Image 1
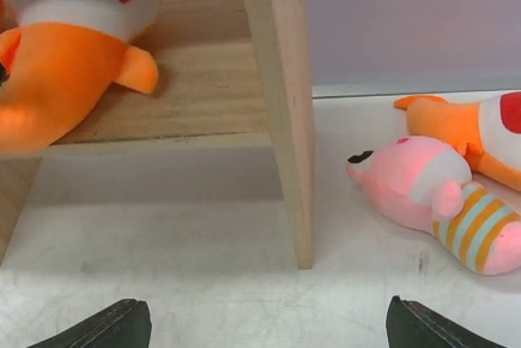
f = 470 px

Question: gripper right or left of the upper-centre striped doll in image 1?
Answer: left

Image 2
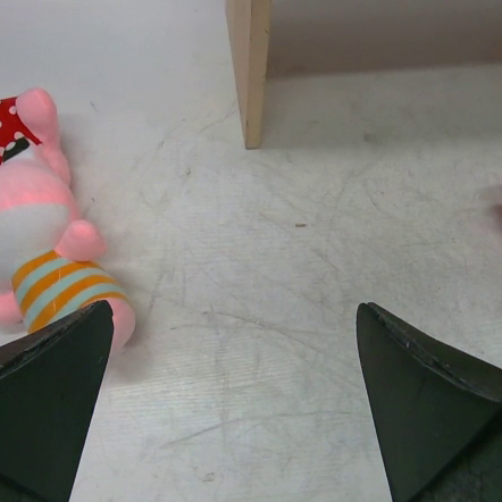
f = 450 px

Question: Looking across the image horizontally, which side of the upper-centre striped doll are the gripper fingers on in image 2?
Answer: right

